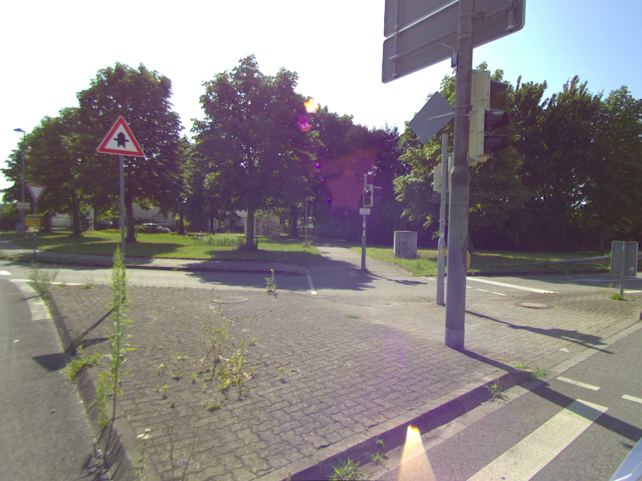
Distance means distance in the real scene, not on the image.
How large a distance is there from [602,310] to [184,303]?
8.09 meters

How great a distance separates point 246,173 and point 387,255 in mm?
8037

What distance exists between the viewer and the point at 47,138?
106 ft

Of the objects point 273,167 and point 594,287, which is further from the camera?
point 273,167

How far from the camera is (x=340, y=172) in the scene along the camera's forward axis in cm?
3567

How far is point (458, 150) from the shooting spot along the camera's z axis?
4941mm

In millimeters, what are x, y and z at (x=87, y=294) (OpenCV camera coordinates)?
(-4968, 1104, 8757)

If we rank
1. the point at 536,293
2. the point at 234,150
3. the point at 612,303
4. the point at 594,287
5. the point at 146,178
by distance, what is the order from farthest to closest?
the point at 146,178
the point at 234,150
the point at 594,287
the point at 536,293
the point at 612,303

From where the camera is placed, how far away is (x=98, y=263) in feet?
53.2

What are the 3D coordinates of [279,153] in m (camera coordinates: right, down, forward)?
(-2.05, -4.12, 19.74)

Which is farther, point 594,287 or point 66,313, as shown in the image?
point 594,287

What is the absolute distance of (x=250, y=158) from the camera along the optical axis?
21280 millimetres

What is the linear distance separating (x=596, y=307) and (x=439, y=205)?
472 inches

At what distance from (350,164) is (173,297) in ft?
99.4

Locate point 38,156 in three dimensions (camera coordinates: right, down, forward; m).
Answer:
(-23.20, -6.64, 33.89)

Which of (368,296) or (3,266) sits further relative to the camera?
(3,266)

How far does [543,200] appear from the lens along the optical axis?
2621 cm

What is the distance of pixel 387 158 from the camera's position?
113ft

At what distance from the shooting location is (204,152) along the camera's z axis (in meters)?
19.8

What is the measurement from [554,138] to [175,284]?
25.9 metres

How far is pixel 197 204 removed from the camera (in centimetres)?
4255

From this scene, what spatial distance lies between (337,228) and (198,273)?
116 ft

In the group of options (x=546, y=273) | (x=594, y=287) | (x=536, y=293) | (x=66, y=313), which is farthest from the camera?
(x=546, y=273)
